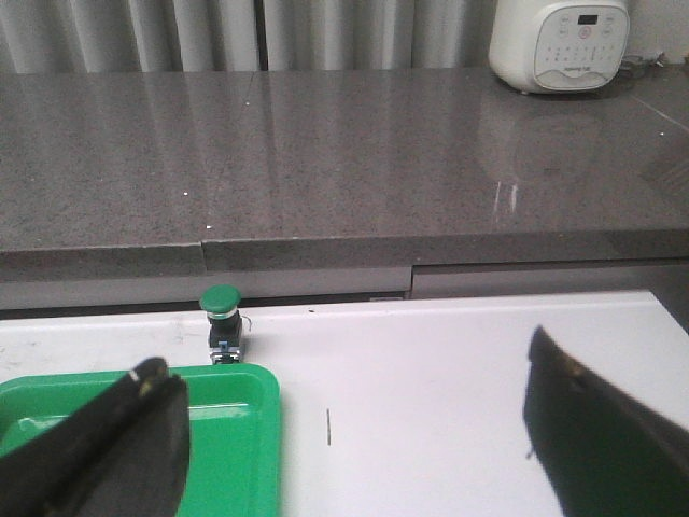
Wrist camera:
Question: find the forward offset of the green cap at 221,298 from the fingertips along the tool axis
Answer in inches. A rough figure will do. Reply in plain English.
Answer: Counting only the direction the gripper points, the green cap at 221,298 is ahead of the jaw tips by 14 inches.

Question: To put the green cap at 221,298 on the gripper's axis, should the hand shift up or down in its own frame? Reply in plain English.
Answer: In the gripper's own frame, the vertical direction toward the green cap at 221,298 is down.

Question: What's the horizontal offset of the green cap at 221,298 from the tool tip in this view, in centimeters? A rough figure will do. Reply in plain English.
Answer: Laterally, the green cap at 221,298 lies away from the gripper tips by 12 centimeters to the left.

